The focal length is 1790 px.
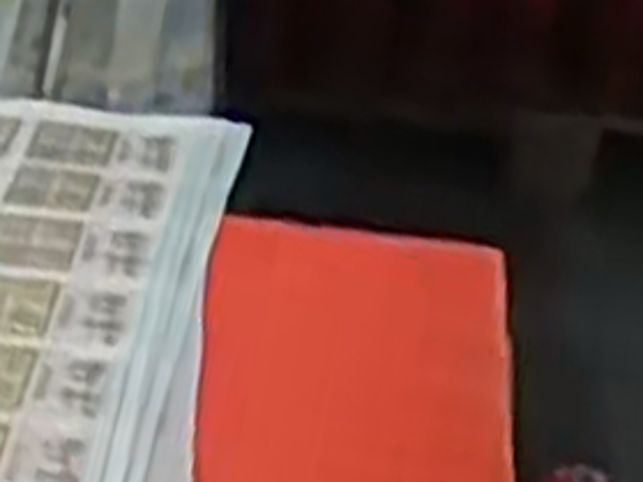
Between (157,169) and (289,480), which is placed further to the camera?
(157,169)

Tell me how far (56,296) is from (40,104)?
0.495 feet

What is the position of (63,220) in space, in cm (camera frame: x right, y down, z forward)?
(-9.3, -0.7, 64.1)

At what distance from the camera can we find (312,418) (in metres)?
0.555

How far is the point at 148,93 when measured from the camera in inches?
28.95

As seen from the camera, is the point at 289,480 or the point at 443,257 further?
the point at 443,257

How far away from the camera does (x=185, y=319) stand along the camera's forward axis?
602 mm

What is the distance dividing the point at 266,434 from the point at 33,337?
0.086 metres

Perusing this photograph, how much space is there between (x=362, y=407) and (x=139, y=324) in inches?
3.21

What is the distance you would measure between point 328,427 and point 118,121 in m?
0.208

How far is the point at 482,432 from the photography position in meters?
0.555

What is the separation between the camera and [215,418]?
0.549 metres

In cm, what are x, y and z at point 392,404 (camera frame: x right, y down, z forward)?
(2.2, 5.1, 56.4)

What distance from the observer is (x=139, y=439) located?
0.532m

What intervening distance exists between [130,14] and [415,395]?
0.987 ft

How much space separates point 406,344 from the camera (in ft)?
1.937

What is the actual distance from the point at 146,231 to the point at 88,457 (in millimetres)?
125

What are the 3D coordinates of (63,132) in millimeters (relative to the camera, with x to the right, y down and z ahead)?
(-102, -43, 699)

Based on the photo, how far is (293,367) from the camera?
57.7cm

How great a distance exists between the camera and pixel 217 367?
1.902 ft
